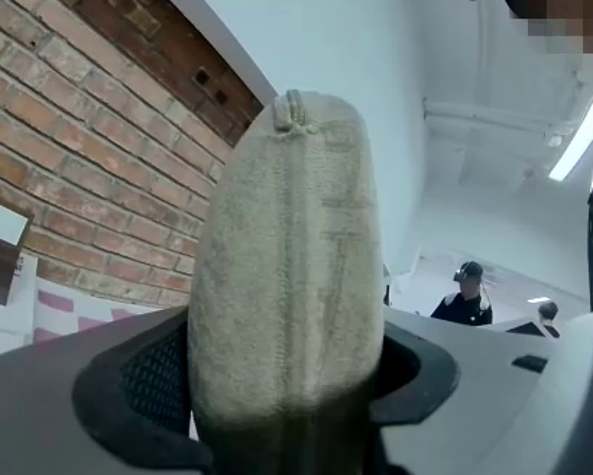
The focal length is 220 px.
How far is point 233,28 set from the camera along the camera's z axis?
0.30 metres

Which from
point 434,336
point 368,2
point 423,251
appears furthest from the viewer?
point 423,251

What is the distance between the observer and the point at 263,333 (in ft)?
0.25

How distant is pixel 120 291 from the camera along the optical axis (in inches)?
18.82

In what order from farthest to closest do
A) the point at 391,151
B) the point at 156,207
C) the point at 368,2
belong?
the point at 391,151 → the point at 368,2 → the point at 156,207

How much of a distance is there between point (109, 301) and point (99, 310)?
56mm

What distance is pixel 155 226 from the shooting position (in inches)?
19.45

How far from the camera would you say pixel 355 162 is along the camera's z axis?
0.08 m

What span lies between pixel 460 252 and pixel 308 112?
3.67 metres

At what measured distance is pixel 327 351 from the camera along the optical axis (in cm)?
7.7

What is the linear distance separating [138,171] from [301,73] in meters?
0.49

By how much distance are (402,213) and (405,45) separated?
1379 mm

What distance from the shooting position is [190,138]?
47.1 cm

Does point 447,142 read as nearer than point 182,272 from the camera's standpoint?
No

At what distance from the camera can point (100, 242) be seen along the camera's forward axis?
39.6 centimetres

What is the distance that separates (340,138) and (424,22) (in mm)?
1839

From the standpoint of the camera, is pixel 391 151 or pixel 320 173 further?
pixel 391 151

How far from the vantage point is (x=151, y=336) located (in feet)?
0.22

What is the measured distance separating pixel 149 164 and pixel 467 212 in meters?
3.38

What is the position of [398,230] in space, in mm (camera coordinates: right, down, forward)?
(977, -42, 2048)

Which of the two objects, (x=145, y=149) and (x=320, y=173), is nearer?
(x=320, y=173)

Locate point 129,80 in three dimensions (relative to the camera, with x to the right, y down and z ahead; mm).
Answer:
(-348, -320, 302)

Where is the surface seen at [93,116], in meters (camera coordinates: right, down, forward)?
(-0.406, -0.228, 0.282)
